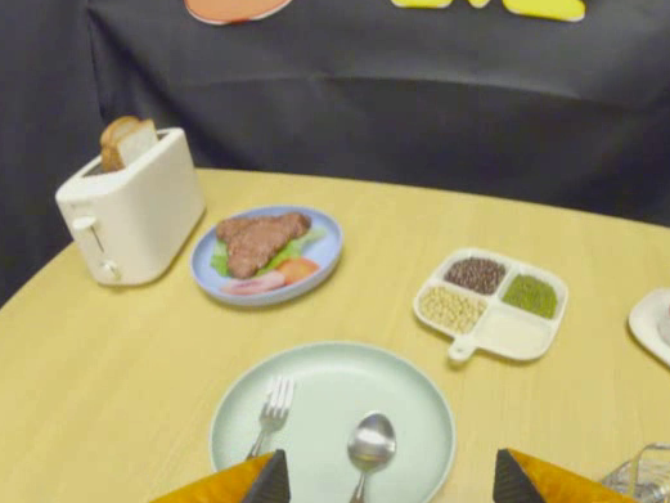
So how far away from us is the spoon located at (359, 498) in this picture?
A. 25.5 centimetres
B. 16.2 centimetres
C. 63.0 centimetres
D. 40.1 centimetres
A. 25.5 centimetres
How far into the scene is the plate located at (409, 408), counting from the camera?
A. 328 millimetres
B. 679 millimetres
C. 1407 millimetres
A. 328 millimetres
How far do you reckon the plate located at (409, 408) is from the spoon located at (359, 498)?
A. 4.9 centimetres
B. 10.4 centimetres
B. 10.4 centimetres
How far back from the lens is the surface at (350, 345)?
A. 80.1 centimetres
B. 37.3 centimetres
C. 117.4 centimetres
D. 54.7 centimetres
B. 37.3 centimetres
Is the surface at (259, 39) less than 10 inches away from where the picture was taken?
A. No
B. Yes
A. No
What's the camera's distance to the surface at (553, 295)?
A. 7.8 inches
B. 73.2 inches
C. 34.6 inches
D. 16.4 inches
D. 16.4 inches
